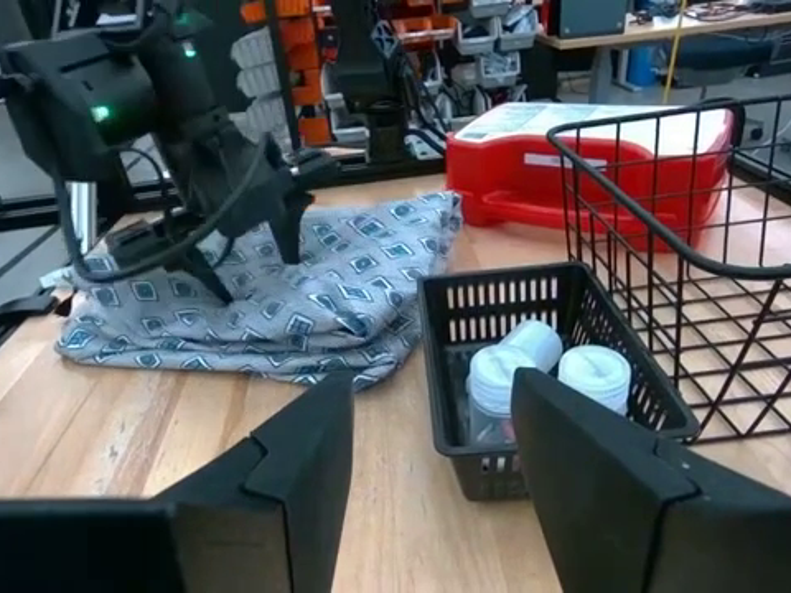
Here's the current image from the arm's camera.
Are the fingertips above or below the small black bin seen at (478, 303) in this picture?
The fingertips appear below the small black bin seen at (478, 303) in the picture.
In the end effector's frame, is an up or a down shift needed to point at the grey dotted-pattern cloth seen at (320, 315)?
In gripper coordinates, pointing straight at the grey dotted-pattern cloth seen at (320, 315) requires the gripper to move down.
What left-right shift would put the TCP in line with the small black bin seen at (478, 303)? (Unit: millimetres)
57 millimeters right to line up with the small black bin.
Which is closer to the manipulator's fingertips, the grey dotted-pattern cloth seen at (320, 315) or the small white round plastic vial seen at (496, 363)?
The small white round plastic vial, it's closer.
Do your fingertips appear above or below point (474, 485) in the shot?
In the shot, the fingertips are above point (474, 485).
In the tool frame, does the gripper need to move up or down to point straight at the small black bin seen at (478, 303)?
For pointing at the small black bin seen at (478, 303), the required vertical shift in gripper coordinates is down.
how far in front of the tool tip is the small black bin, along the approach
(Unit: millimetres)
Roughly 250 millimeters ahead of the tips.
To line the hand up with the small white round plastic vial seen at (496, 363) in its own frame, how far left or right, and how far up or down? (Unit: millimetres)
To center the small white round plastic vial seen at (496, 363) on the tool axis, the gripper moves 47 millimeters right and 67 millimeters down.
